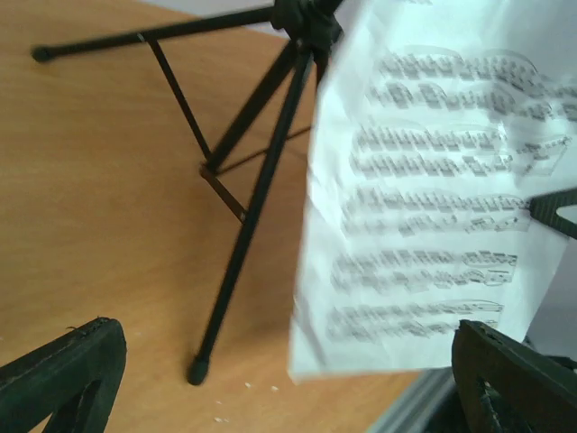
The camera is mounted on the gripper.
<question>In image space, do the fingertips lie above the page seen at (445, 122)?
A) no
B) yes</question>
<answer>A</answer>
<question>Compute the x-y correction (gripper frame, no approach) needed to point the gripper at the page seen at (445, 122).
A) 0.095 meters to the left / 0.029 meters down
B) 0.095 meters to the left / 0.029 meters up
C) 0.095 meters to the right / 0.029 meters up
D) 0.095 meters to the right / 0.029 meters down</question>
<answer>C</answer>
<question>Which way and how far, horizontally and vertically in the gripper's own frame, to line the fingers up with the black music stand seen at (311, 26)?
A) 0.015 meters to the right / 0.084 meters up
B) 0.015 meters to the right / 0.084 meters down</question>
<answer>A</answer>
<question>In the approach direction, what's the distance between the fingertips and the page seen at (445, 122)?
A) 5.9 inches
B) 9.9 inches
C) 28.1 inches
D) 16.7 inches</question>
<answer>A</answer>
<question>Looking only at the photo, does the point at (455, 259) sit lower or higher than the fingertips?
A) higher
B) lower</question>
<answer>A</answer>
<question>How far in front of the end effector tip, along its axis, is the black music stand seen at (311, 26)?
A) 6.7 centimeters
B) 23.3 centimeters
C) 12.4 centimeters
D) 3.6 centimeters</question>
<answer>B</answer>
